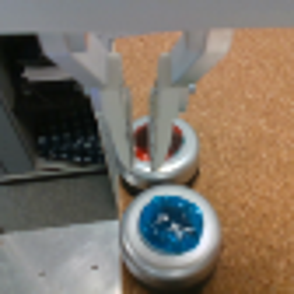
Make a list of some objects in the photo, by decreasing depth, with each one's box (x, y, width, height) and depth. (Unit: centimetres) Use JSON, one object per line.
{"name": "silver tin with blue top", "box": [119, 116, 81, 73], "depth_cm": 27.7}
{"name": "silver tin with blue top", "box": [119, 186, 101, 104], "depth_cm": 23.0}

